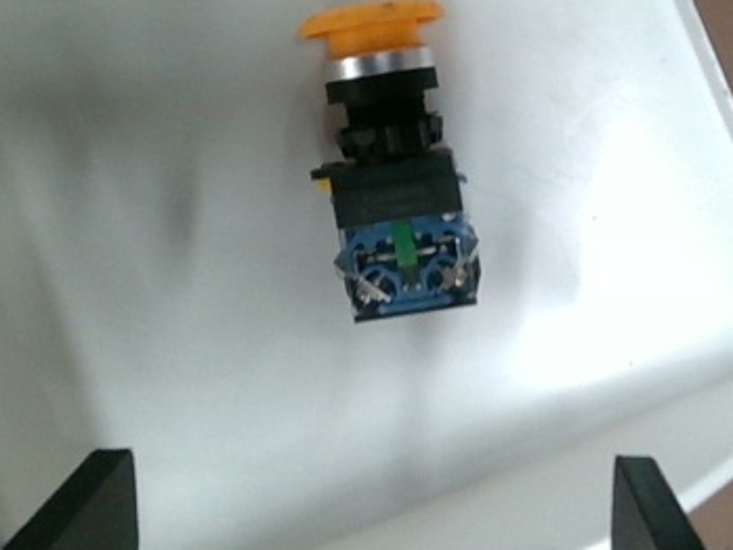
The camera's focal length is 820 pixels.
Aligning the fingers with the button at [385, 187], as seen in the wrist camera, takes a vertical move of 2 inches up.
